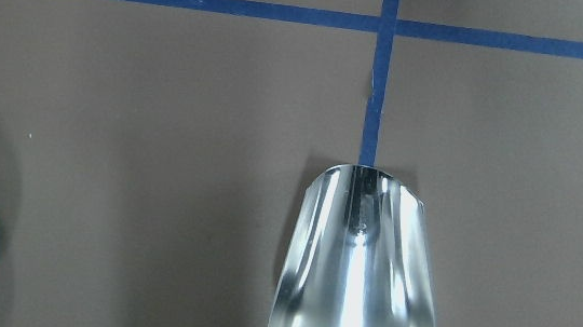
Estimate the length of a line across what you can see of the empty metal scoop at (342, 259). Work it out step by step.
Physical span ≈ 8.7 cm
Endpoints: (285, 259), (429, 259)
Apparent span = 429 - 285 = 144 px
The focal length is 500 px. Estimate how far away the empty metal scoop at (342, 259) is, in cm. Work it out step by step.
Distance from the camera = focal length · physical span / apparent span = 500 · 8.7 / 144 = 30.2 cm
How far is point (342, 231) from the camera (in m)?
0.300
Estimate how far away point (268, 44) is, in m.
0.320
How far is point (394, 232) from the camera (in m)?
0.300
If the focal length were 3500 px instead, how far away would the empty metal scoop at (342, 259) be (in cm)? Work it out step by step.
Distance from the camera = focal length · physical span / apparent span = 3500 · 8.7 / 144 = 211.5 cm
